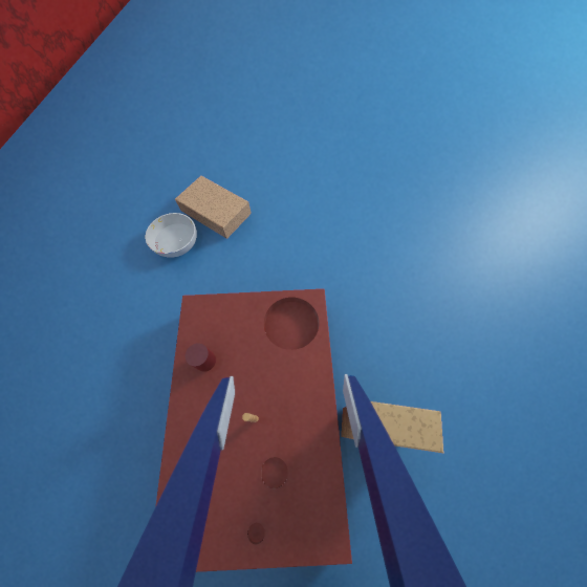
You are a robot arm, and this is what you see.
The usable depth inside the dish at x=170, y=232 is 12 mm.
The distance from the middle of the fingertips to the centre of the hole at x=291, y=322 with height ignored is 59 mm.
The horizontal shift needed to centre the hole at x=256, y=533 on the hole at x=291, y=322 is 138 mm.
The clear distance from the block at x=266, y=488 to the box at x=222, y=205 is 80 mm.
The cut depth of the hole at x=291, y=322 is 10 mm.
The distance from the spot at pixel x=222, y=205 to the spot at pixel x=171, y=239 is 65 mm.
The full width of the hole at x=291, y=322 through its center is 45 mm.
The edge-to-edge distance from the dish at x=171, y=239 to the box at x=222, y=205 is 8 mm.
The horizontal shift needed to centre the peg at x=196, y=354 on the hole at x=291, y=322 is 73 mm.
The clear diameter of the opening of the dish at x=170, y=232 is 49 mm.
